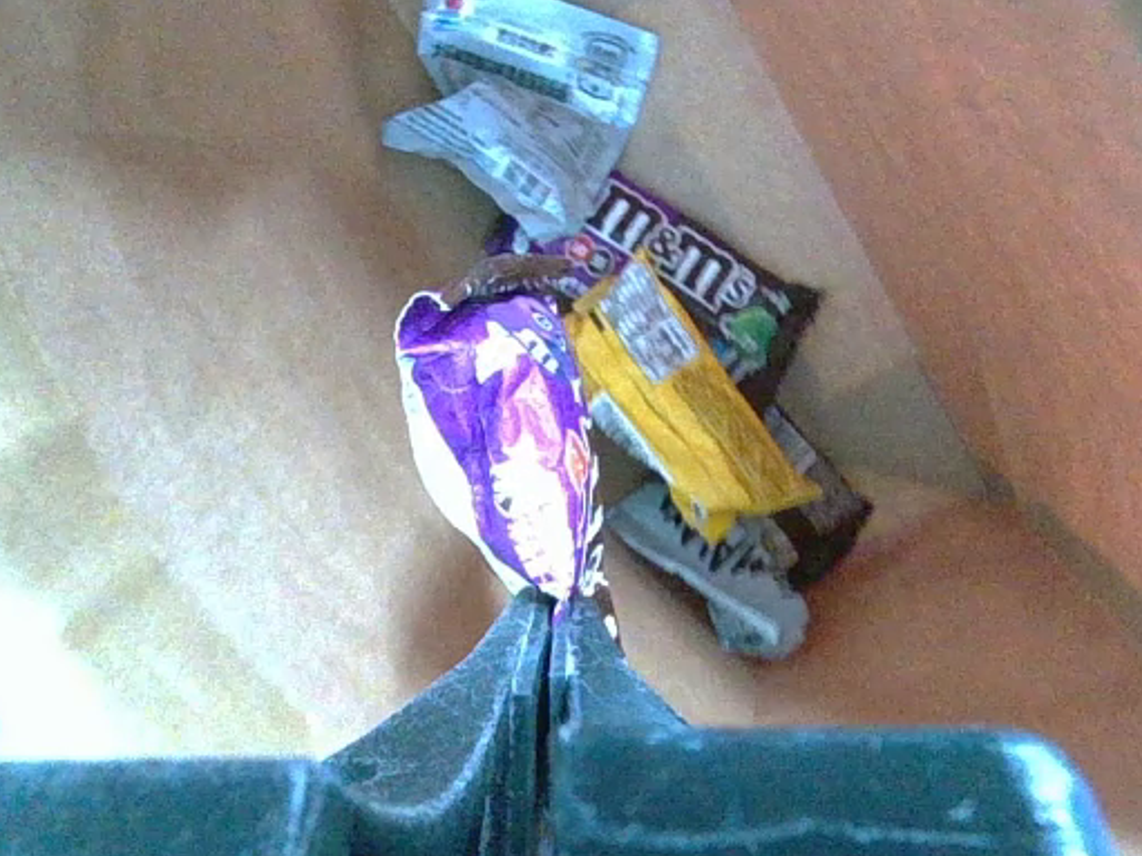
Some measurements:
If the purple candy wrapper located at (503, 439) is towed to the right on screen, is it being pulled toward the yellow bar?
Yes.

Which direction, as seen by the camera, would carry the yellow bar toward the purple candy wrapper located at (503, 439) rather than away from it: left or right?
Left.

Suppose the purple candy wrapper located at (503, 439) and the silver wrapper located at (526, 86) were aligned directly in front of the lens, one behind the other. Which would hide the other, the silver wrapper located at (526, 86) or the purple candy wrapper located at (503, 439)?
The purple candy wrapper.

